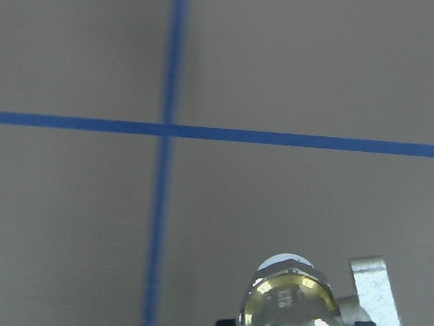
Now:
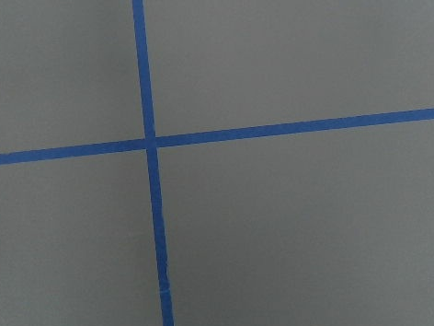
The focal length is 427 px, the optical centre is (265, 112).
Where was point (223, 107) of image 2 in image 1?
[215, 98]
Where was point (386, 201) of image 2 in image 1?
[375, 237]
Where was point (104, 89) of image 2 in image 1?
[80, 50]
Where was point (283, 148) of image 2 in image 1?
[274, 158]
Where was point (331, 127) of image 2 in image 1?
[333, 146]
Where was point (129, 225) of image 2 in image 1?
[88, 205]
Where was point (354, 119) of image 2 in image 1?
[361, 142]
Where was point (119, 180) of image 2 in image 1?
[85, 155]
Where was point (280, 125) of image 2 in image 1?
[276, 132]
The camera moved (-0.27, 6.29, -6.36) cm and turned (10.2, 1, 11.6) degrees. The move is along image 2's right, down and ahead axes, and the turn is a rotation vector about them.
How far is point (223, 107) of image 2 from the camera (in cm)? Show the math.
In image 1: (215, 98)
Lens distortion: small
Corrected for the turn = (215, 98) rotated by (-10.2, -1, -11.6) degrees = (213, 185)
Shift in y = 185 - 107 = 78 px
Pixels from centre = 185 - 112 = 73 px
Depth = (focal length * move down - pixels from centre * move ahead) / shift = (427 * 6.29 - 73 * (-6.36)) / 78 = (2685.83 - (-464.28)) / 78 = 3150.11 / 78 = 40.4 cm
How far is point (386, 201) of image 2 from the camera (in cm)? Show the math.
In image 1: (375, 237)
Lens distortion: small
Corrected for the turn = (375, 237) rotated by (-10.2, -1, -11.6) degrees = (406, 297)
Shift in y = 297 - 201 = 96 px
Pixels from centre = 297 - 112 = 185 px
Depth = (focal length * move down - pixels from centre * move ahead) / shift = (427 * 6.29 - 185 * (-6.36)) / 96 = (2685.83 - (-1176.6)) / 96 = 3862.43 / 96 = 40.2 cm
